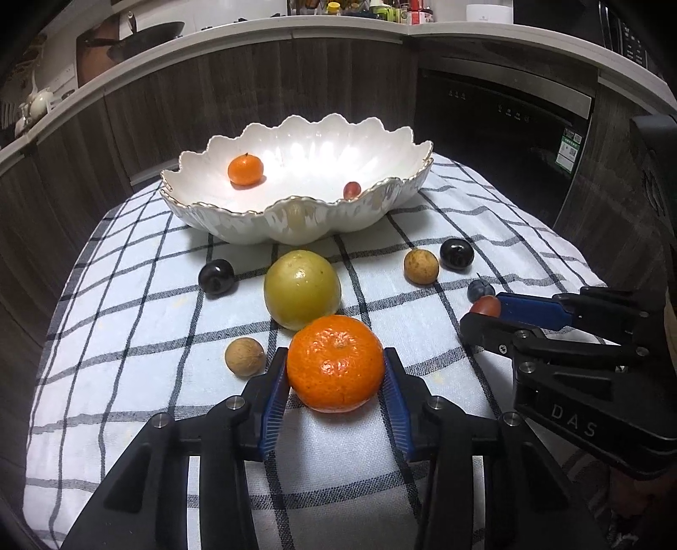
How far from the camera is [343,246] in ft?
0.72

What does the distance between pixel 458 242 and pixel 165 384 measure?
0.764 feet

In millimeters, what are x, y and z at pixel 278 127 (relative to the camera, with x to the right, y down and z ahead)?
(-85, -238, 326)

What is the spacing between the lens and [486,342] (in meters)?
0.12

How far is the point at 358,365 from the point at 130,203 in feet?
1.44

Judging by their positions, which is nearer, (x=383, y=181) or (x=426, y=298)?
(x=383, y=181)

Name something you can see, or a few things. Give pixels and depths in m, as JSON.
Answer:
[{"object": "small mandarin", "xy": [246, 169], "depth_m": 0.276}, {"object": "white bowl", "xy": [237, 220], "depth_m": 0.156}, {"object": "big mandarin", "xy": [335, 363], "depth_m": 0.098}, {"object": "green fruit", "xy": [301, 289], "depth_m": 0.139}]

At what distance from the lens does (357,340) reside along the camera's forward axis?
0.343 ft

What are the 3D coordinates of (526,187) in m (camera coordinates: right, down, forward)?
(0.433, -0.229, 0.440)

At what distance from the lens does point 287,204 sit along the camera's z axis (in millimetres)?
142

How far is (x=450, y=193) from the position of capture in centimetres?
27.3

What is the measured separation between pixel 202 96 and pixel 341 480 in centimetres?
85.5

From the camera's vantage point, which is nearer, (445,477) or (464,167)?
(445,477)

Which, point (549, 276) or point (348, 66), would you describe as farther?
point (348, 66)

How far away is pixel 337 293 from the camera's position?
0.15m

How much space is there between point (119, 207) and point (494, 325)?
19.81 inches

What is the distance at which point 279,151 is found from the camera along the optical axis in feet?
1.09

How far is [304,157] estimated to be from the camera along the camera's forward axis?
0.34 meters
